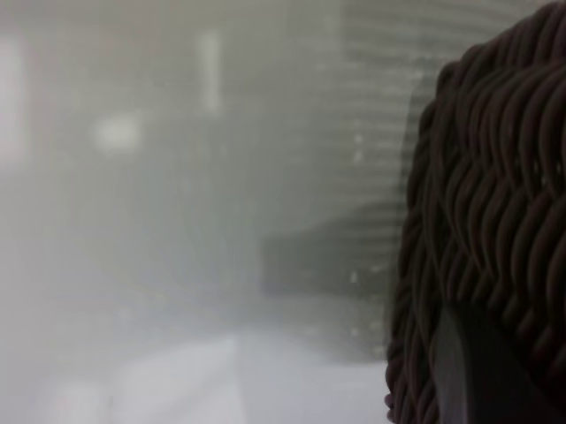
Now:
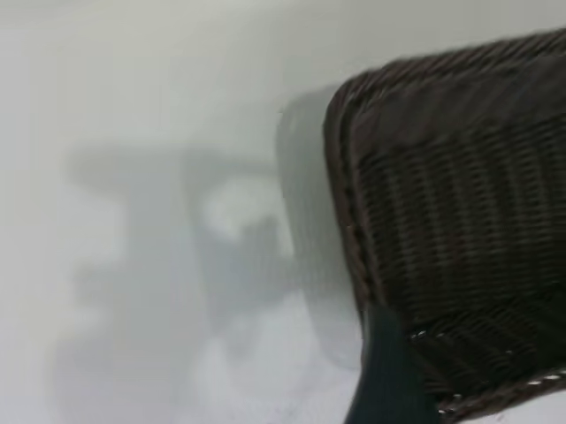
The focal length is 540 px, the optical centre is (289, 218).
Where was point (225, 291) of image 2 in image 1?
[143, 220]
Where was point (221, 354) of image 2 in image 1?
[98, 345]
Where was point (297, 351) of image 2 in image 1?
[250, 361]
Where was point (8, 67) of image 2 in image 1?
out of view
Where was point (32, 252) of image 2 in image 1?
out of view
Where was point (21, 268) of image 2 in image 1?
out of view
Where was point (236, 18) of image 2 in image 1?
out of view
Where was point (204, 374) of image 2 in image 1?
[50, 379]
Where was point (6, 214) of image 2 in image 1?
out of view
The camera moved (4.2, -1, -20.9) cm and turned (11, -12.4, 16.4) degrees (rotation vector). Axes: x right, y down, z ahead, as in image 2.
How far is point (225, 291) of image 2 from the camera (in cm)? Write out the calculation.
Match in image 1: (143, 220)
Lens distortion: small
Corrected for the turn = (143, 220) rotated by (-11, 12.4, -16.4) degrees = (281, 347)
Parallax in x = 281 - 225 = 56 px
Pixels from centre = 281 - 289 = -8 px
Depth = (focal length * move right - pixels from centre * move ahead) / parallax = (540 * 4.2 - (-8) * (-20.9)) / 56 = (2268 - 167.2) / 56 = 2100.8 / 56 = 37.5 cm
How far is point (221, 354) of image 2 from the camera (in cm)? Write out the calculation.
Match in image 1: (98, 345)
Lens distortion: small
Corrected for the turn = (98, 345) rotated by (-11, 12.4, -16.4) degrees = (271, 486)
Parallax in y = 486 - 354 = 132 px
Pixels from centre = 486 - 218 = 268 px
Depth = (focal length * move down - pixels from centre * move ahead) / parallax = (540 * (-1) - 268 * (-20.9)) / 132 = (-540 - (-5601.2)) / 132 = 5061.2 / 132 = 38.3 cm
